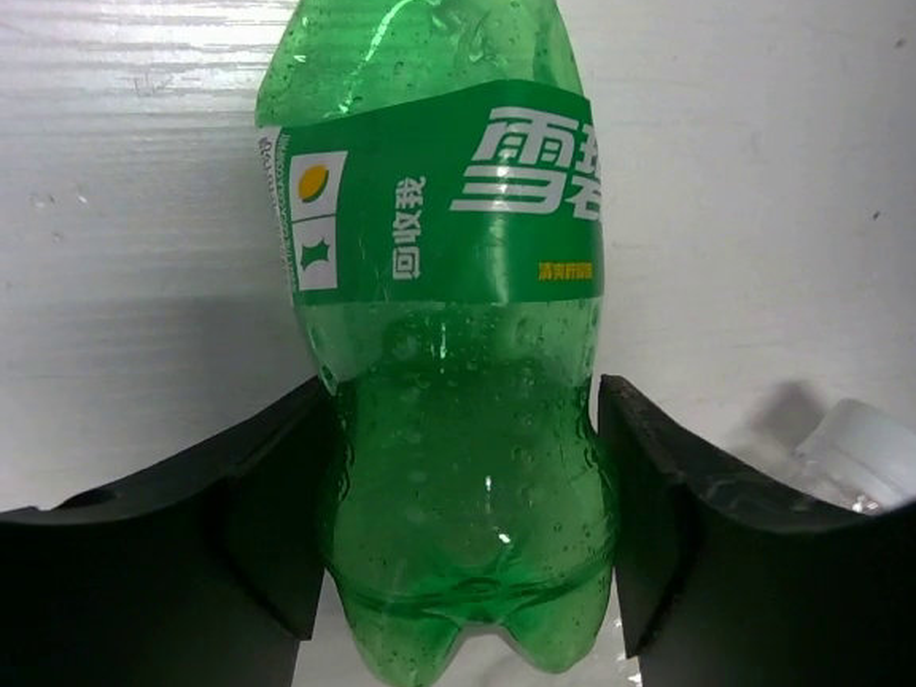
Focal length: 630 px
[INFO] fingertip distance (the white cap at (x=861, y=446)): 102 mm
[INFO] fingertip distance (the green bottle at (x=430, y=143)): 70 mm
